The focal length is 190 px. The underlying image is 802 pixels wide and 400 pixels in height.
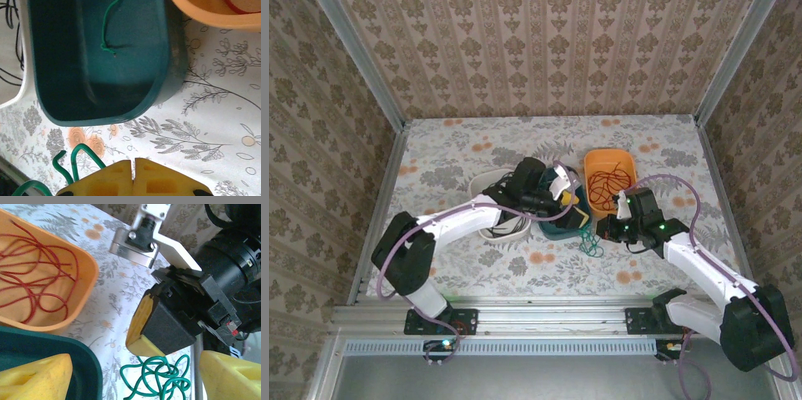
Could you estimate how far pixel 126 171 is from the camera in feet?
0.252

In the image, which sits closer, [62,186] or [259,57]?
[259,57]

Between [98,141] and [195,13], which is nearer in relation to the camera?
[195,13]

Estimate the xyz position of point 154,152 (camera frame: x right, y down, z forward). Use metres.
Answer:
(0.024, 0.055, 0.198)

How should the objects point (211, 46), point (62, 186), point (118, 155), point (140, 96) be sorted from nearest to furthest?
point (211, 46)
point (140, 96)
point (118, 155)
point (62, 186)

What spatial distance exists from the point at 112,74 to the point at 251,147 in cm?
15.4

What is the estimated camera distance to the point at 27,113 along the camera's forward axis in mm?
367

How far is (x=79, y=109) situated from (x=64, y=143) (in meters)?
0.102

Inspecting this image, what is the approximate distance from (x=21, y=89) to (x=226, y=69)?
22.5 cm

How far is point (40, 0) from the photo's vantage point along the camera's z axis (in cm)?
22.2

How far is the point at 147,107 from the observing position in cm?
12.4

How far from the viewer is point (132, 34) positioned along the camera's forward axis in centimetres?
20.5

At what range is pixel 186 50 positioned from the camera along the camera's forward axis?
168mm

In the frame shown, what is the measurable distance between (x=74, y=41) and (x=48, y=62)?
0.049m

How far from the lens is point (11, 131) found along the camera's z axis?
0.420 meters

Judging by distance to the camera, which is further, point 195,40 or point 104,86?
point 104,86

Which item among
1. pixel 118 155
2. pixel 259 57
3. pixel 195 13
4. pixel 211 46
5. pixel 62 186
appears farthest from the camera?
pixel 62 186

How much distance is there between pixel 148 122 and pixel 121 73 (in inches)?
2.43

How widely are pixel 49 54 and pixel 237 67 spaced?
19.5cm

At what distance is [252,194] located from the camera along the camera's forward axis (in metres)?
0.145

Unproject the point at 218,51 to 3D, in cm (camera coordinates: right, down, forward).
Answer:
(7.2, -3.8, 15.6)

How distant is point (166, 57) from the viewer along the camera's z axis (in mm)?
113

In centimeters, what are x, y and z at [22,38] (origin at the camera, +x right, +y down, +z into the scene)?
(-12.8, -7.0, 22.3)
